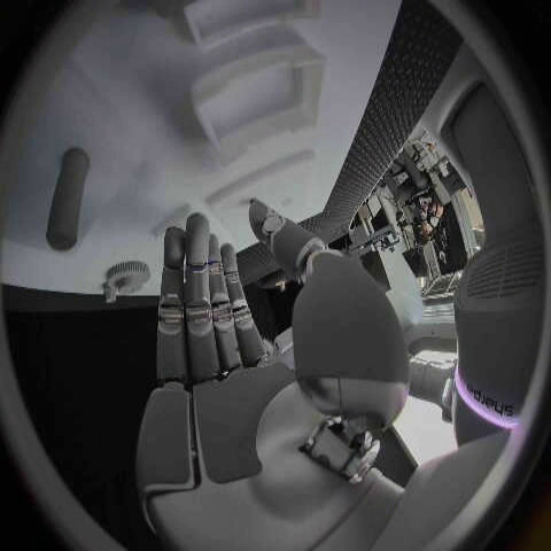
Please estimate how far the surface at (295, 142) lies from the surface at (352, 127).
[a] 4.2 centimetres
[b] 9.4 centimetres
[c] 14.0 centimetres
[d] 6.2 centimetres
d
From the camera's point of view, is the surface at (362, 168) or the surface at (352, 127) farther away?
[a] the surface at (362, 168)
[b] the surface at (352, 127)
a
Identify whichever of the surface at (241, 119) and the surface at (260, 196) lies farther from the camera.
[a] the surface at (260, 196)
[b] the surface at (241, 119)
a
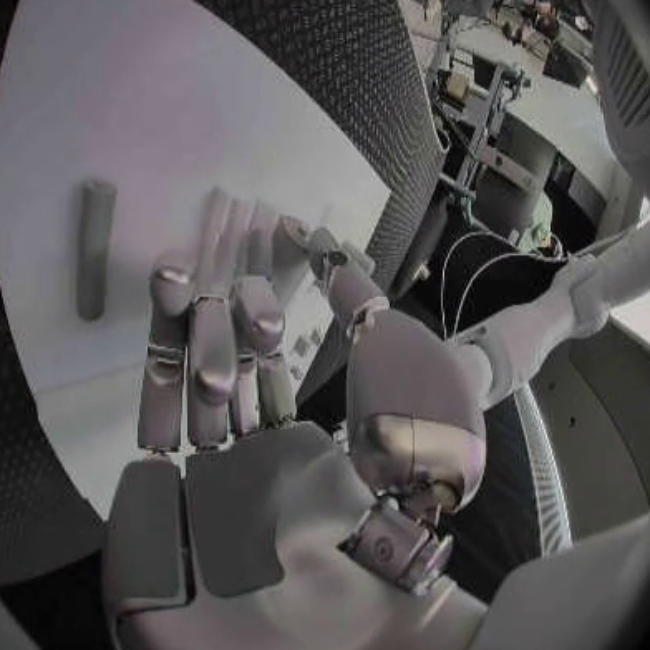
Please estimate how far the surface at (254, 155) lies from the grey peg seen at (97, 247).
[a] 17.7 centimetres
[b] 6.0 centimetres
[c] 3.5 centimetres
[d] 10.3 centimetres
d
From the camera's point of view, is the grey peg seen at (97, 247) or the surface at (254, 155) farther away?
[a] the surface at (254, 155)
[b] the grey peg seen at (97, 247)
a
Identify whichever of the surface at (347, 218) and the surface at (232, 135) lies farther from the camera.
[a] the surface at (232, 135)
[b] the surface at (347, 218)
b
